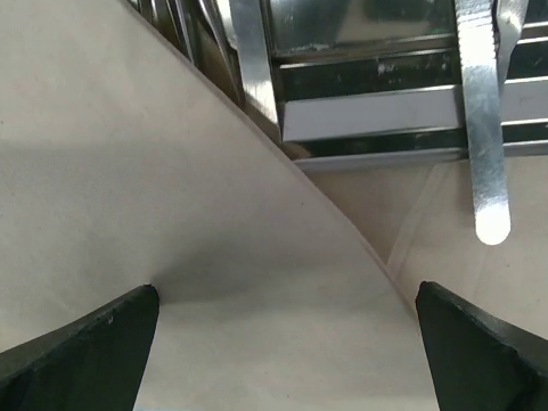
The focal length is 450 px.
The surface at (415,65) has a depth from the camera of 14.1 centimetres.
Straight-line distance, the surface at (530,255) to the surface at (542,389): 11.2 centimetres.
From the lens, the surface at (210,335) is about 17.1 centimetres away.
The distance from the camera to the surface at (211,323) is 16.8 centimetres.
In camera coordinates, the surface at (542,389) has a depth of 6.7 centimetres.
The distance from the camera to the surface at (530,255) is 16.3 centimetres.
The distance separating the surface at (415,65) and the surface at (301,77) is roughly 3.8 centimetres.
